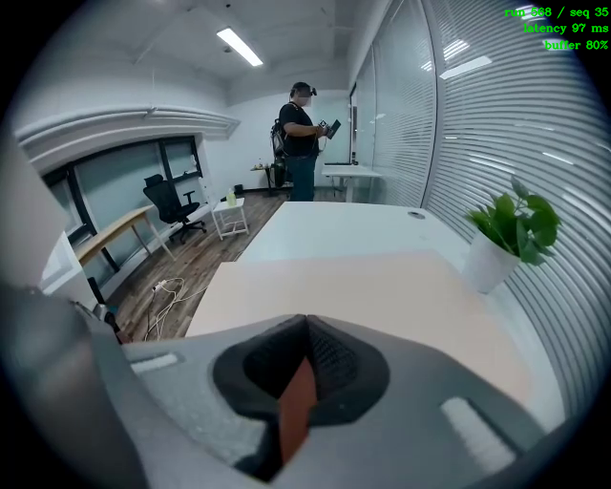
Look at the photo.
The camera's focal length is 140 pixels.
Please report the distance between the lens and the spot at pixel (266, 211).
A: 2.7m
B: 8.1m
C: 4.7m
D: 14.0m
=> A
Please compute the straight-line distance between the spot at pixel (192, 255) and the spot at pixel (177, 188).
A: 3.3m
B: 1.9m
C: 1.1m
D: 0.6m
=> B
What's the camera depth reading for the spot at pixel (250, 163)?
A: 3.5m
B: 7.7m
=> A
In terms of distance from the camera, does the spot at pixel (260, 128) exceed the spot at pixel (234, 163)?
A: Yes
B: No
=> B
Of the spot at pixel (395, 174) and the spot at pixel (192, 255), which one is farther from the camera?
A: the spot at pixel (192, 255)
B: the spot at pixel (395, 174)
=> A
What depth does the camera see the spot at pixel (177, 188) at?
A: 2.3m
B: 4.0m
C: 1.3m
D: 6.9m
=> A
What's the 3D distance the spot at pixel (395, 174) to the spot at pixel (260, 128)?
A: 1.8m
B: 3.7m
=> B
